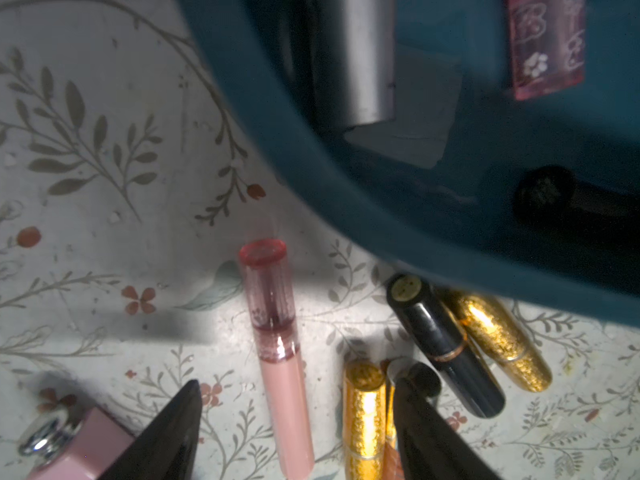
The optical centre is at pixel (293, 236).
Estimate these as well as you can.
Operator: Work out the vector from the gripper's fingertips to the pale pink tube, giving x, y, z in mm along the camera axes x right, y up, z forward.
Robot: (-11, 46, -1)
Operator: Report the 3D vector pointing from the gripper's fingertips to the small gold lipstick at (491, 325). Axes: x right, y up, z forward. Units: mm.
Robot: (80, 18, 15)
